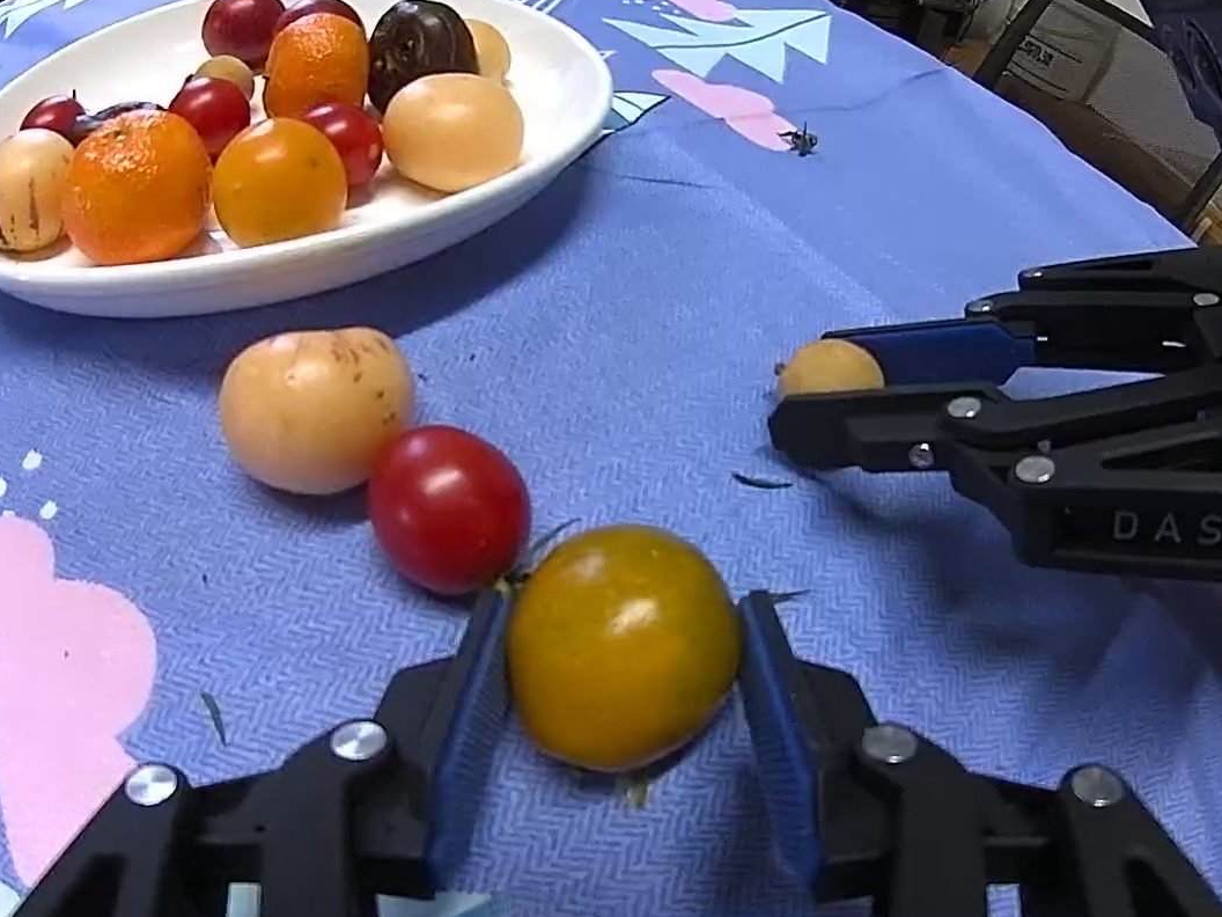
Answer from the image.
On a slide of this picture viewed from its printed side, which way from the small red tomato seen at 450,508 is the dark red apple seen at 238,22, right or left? left
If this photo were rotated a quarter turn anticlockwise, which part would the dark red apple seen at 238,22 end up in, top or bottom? bottom
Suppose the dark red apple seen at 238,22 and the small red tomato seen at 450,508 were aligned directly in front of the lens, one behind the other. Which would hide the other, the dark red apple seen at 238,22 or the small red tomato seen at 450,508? the small red tomato
